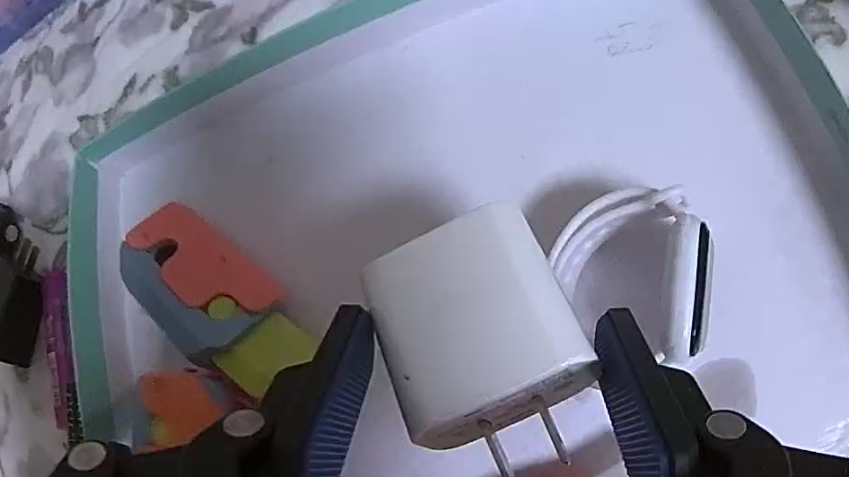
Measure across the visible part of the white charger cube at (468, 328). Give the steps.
Physical size: about 4.4 cm
Edge pixels: (422, 235), (515, 422)
Apparent size = sqrt((515 - 422)^2 + (422 - 235)^2) = 209 px
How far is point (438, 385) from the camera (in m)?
0.10
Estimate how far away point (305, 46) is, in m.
0.21
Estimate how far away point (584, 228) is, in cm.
15.8
